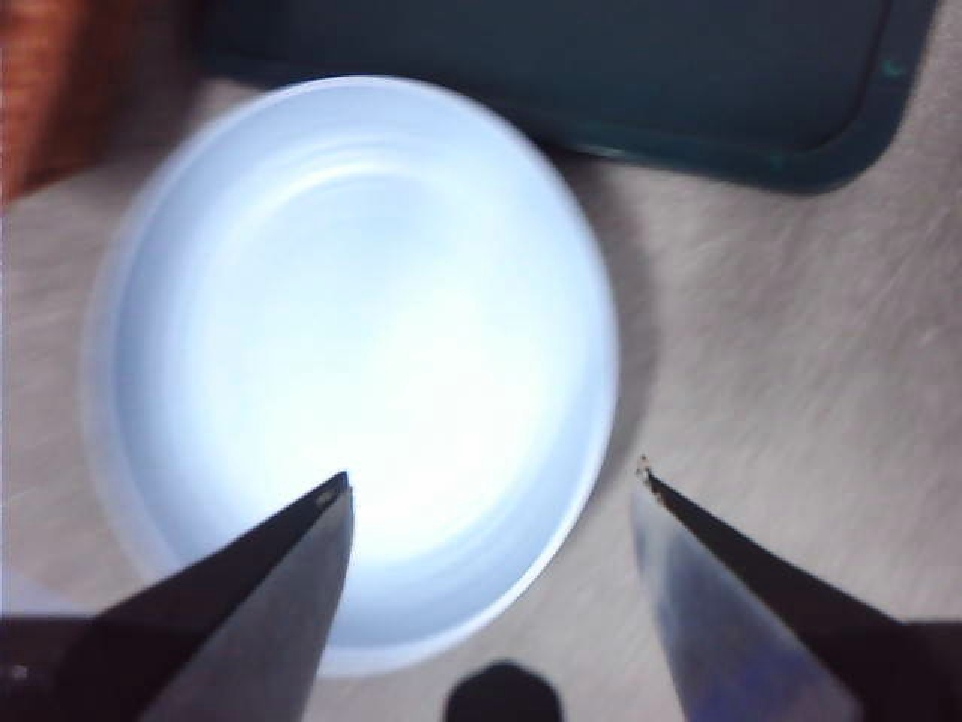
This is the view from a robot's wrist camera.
The distance between the lens and the blue plate near (353, 363) is 10.1 inches.
Centering the tool tip on the blue plate near (353, 363) calls for a sideways translation of 2.1 inches left.
